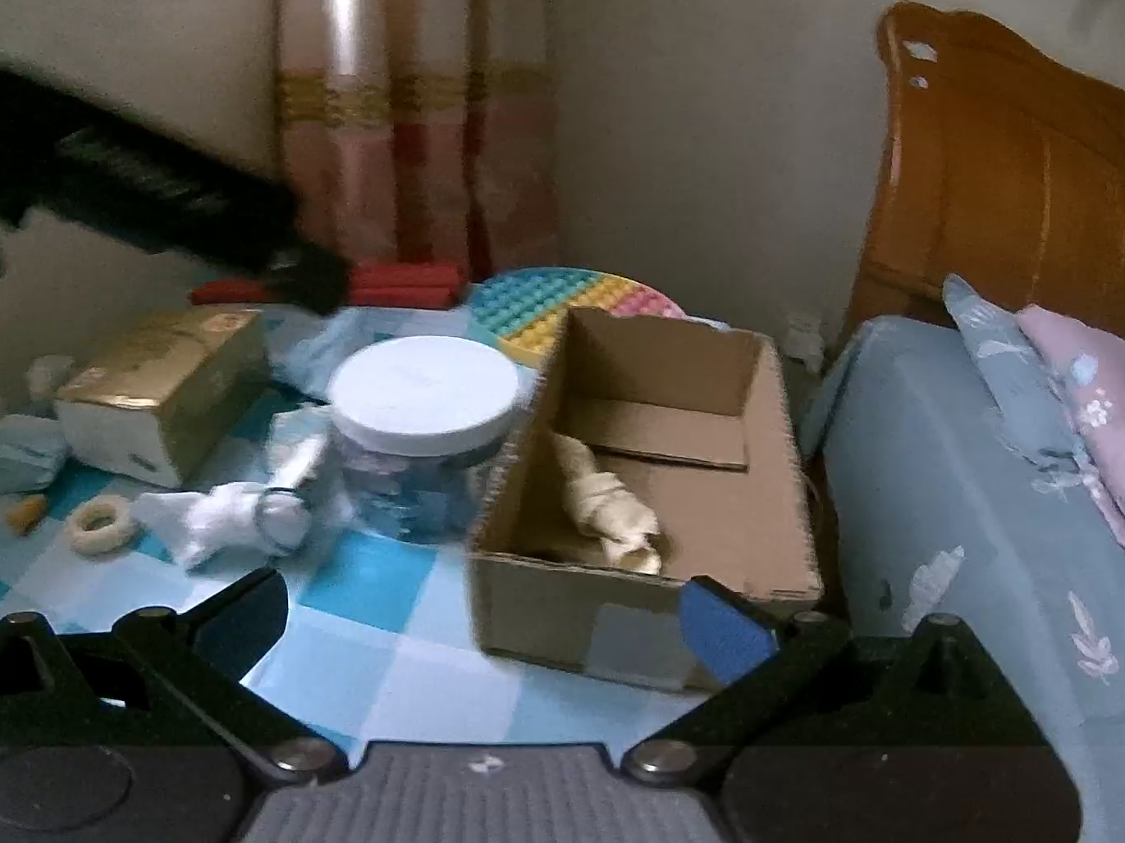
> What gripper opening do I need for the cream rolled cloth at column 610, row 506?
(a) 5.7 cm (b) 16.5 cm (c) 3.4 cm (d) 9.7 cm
c
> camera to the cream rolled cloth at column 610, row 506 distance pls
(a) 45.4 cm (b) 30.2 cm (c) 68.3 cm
b
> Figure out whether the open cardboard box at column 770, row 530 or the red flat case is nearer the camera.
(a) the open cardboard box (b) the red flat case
a
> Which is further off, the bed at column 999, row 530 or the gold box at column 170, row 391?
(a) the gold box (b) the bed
b
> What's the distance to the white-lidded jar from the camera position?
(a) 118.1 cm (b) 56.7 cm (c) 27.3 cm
c
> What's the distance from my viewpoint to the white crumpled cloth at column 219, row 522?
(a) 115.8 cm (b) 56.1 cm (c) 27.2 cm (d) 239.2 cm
c
